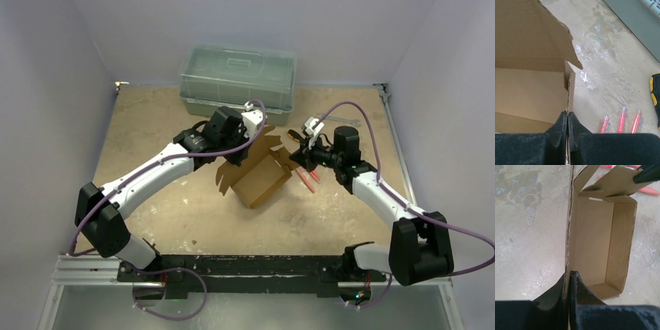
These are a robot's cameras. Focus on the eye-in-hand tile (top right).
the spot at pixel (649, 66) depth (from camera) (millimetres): 317
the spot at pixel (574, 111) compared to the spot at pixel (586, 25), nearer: spot at pixel (574, 111)
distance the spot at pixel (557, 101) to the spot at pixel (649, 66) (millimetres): 207
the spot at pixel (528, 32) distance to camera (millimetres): 159
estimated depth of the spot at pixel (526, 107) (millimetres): 254
